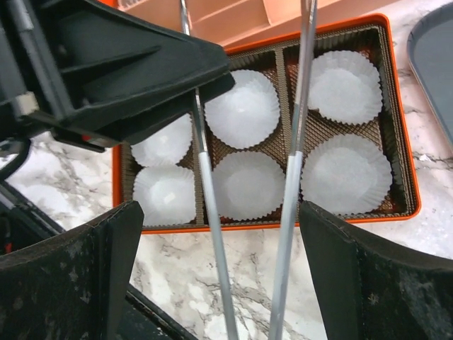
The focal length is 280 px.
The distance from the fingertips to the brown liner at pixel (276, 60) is 233 mm.
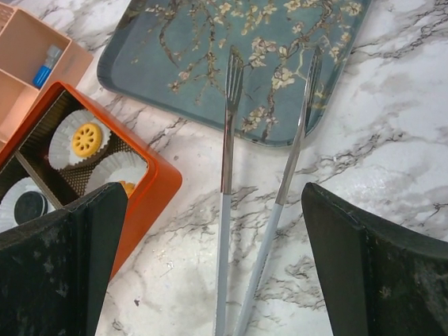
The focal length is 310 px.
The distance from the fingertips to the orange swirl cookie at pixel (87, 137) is 293 mm.
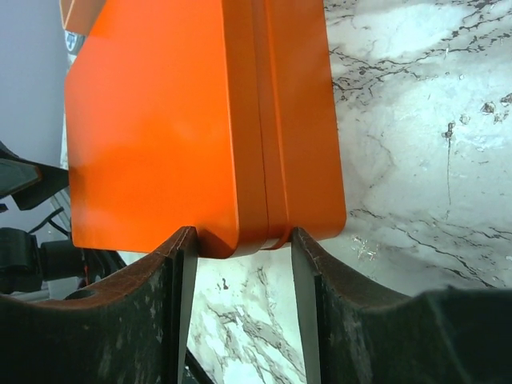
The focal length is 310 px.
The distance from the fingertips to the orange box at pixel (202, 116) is 59 mm.
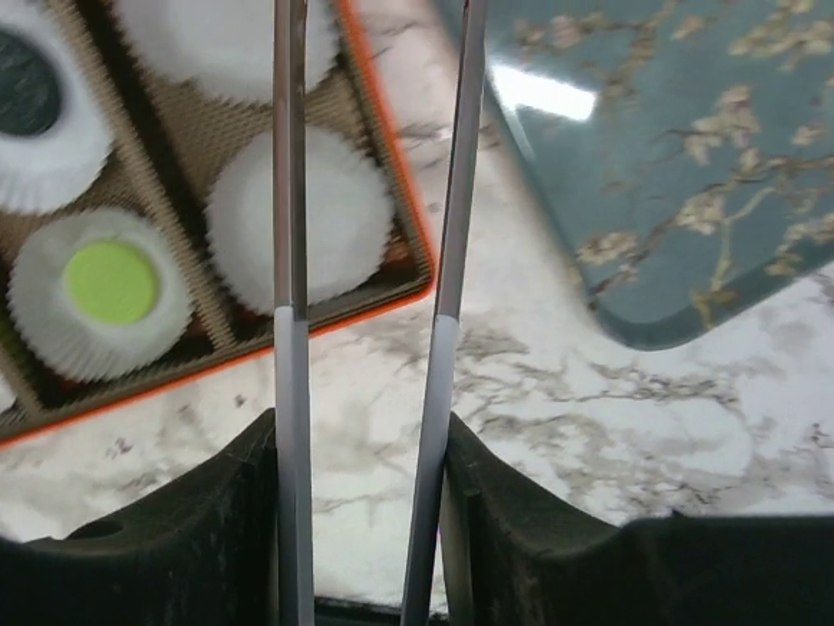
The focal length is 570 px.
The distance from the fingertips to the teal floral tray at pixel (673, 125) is 241 mm.
